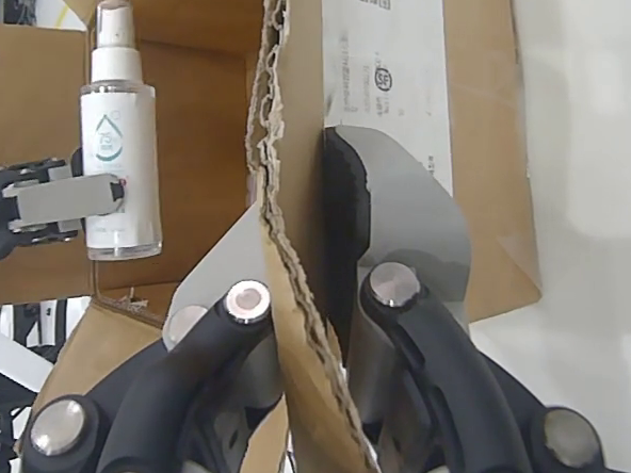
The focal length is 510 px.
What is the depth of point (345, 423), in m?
0.084
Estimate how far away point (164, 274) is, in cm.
42.2
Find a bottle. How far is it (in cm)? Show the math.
Position in the image: (116, 103)
Endpoints: (82, 131), (155, 128)
Size in pixels = sqrt((155 - 82)^2 + (131 - 128)^2) = 73 px
Actual size ≈ 4.2 cm
Distance = focal length * actual size / size in pixels = 510 * 4.2 / 73 = 29.3 cm
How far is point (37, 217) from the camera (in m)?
0.273
